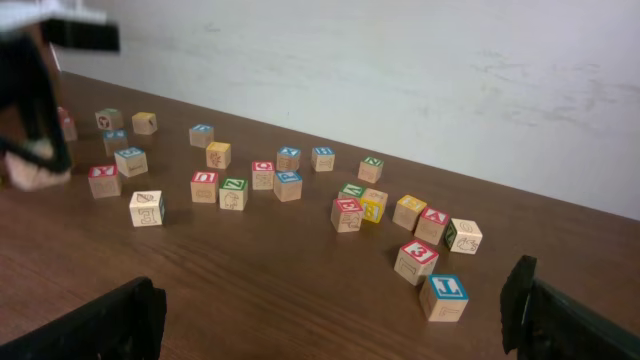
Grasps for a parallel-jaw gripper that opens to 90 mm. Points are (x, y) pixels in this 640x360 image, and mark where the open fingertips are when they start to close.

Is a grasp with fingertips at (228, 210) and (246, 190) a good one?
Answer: Yes

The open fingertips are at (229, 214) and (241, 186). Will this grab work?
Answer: Yes

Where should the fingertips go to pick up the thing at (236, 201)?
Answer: [[233, 216], [249, 186]]

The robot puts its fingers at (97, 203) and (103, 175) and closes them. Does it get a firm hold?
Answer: Yes

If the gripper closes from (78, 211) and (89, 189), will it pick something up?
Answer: No

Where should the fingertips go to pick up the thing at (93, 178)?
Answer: [[87, 184], [129, 189]]

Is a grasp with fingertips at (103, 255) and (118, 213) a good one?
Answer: No

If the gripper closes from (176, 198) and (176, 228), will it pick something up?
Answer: No

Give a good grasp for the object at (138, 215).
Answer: [[124, 216], [173, 213]]

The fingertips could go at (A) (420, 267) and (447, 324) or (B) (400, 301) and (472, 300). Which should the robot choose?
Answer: B

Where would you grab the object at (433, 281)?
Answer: [[404, 313], [475, 302]]

